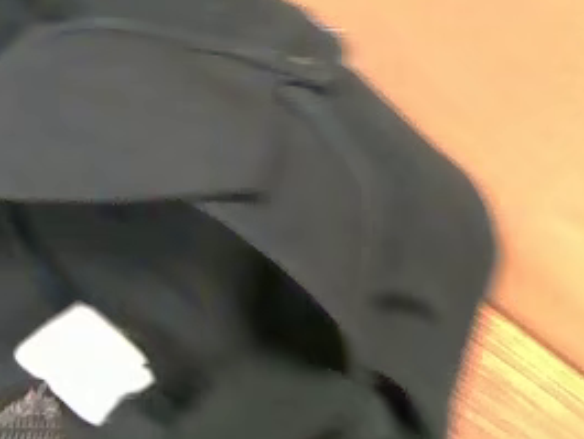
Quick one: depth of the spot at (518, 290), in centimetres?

47.9

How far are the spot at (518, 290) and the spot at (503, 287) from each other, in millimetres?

11

